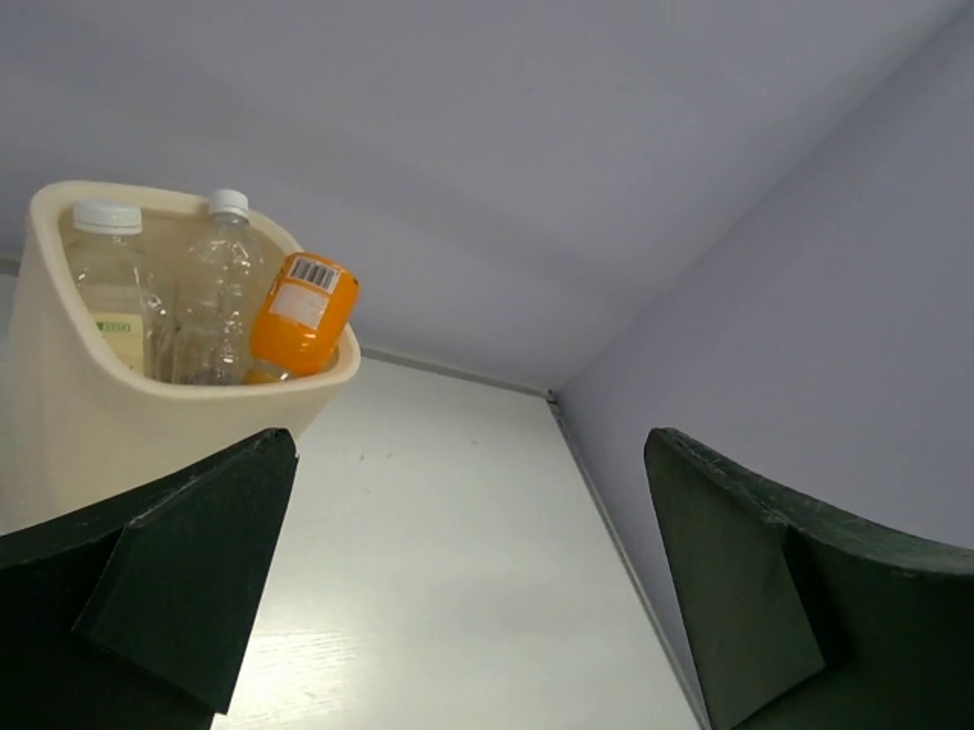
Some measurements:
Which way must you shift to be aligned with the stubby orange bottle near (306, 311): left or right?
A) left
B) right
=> A
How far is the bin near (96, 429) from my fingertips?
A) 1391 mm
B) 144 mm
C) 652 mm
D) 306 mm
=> D
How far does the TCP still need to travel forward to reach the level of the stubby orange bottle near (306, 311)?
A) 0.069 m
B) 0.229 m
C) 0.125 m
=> B
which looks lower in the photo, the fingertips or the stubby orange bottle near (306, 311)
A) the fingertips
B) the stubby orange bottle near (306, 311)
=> A
